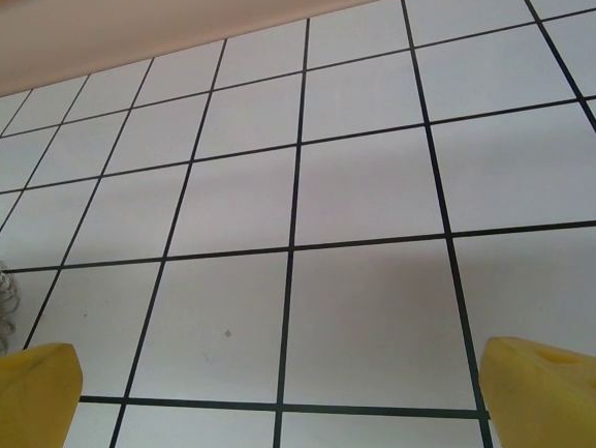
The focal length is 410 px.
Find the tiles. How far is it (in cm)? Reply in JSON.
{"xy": [352, 188], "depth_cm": 29.2}
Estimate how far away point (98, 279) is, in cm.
31.7
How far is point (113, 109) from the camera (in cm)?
46.8
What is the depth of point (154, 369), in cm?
25.6
